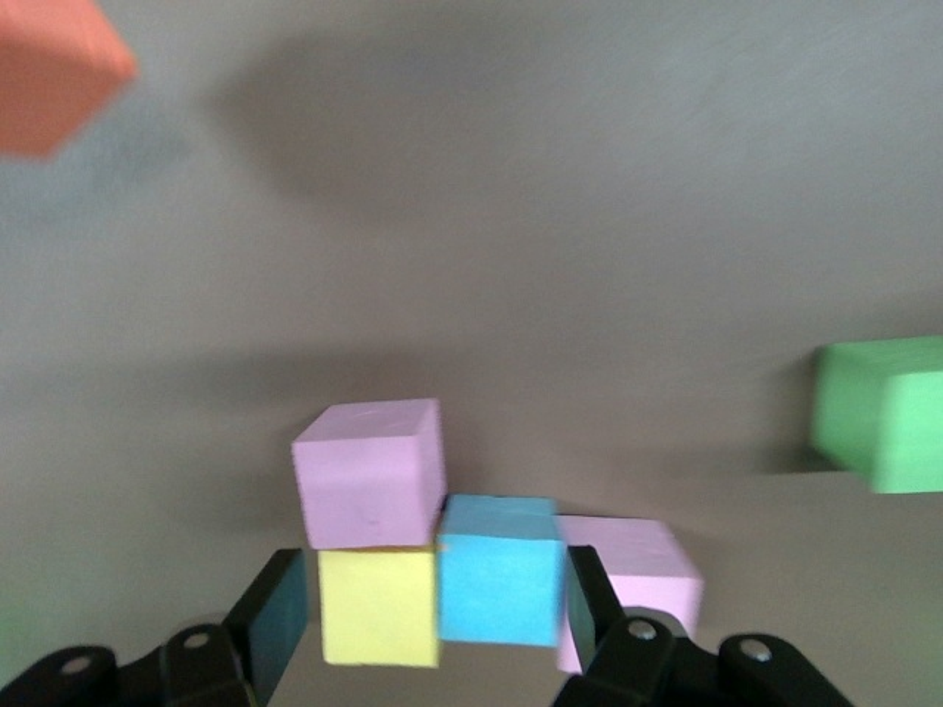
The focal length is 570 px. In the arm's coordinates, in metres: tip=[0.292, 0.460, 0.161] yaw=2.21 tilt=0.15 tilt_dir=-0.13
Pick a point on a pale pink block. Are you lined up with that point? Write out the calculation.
Pale pink block: at (369, 460)
Spot straight below the gripper: (484, 392)
Offset right in the picture ~ -0.051 m
Offset up in the picture ~ -0.017 m
Picture right, in the arm's axes = (cos(yaw), sin(yaw)) = (cos(2.21), sin(2.21)) = (-0.597, 0.803)
Picture up, in the arm's axes = (-sin(yaw), cos(yaw)) = (-0.803, -0.597)
Move = offset right * picture right + offset up * picture up = -0.051 * (-0.597, 0.803) + (-0.017) * (-0.803, -0.597) = (0.044, -0.031) m
Goal = tip + move = (0.292, 0.460) + (0.044, -0.031) = (0.336, 0.429) m
Distance to move = sqrt(0.044**2 + (-0.031)**2) = 0.054 m
Lined up (within 0.02 m)? 0.054 >= 0.02, so no
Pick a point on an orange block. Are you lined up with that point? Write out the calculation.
Orange block: at (67, 59)
Spot straight below the gripper: (484, 392)
Offset right in the picture ~ -0.132 m
Offset up in the picture ~ 0.151 m
Picture right, in the arm's axes = (cos(yaw), sin(yaw)) = (cos(2.21), sin(2.21)) = (-0.597, 0.803)
Picture up, in the arm's axes = (-sin(yaw), cos(yaw)) = (-0.803, -0.597)
Move = offset right * picture right + offset up * picture up = -0.132 * (-0.597, 0.803) + 0.151 * (-0.803, -0.597) = (-0.042, -0.196) m
Goal = tip + move = (0.292, 0.460) + (-0.042, -0.196) = (0.250, 0.264) m
Distance to move = sqrt((-0.042)**2 + (-0.196)**2) = 0.200 m
Lined up (within 0.02 m)? 0.200 >= 0.02, so no
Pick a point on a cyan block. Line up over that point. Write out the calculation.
Cyan block: at (503, 548)
Spot straight below the gripper: (484, 392)
Offset right in the picture ~ 0.014 m
Offset up in the picture ~ -0.064 m
Picture right, in the arm's axes = (cos(yaw), sin(yaw)) = (cos(2.21), sin(2.21)) = (-0.597, 0.803)
Picture up, in the arm's axes = (-sin(yaw), cos(yaw)) = (-0.803, -0.597)
Move = offset right * picture right + offset up * picture up = 0.014 * (-0.597, 0.803) + (-0.064) * (-0.803, -0.597) = (0.043, 0.049) m
Goal = tip + move = (0.292, 0.460) + (0.043, 0.049) = (0.335, 0.509) m
Distance to move = sqrt(0.043**2 + 0.049**2) = 0.065 m
Lined up already (within 0.02 m)? 0.065 >= 0.02, so no
